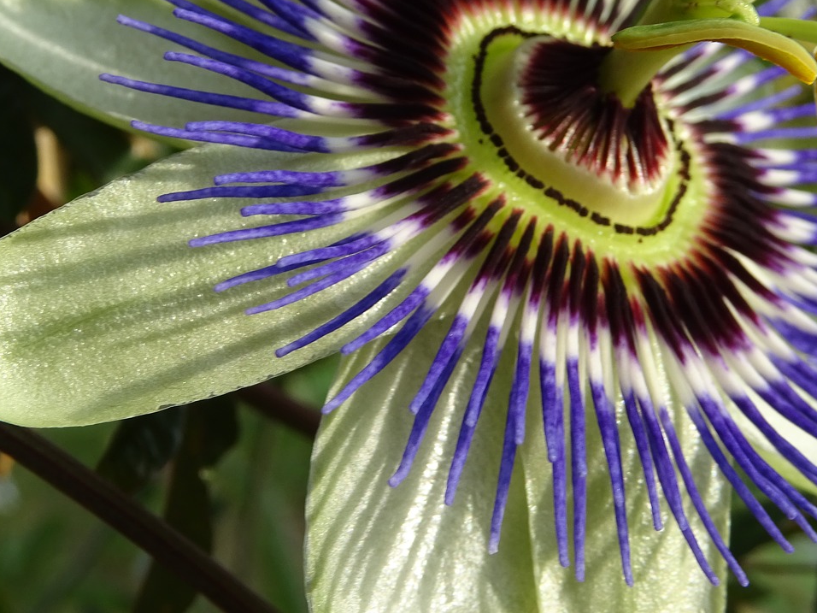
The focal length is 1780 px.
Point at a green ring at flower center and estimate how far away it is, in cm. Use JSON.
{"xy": [557, 168], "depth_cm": 12.5}
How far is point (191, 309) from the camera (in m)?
0.106
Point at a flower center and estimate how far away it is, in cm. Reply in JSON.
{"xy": [573, 132], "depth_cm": 12.4}
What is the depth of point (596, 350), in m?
0.118
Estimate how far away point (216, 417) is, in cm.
12.8
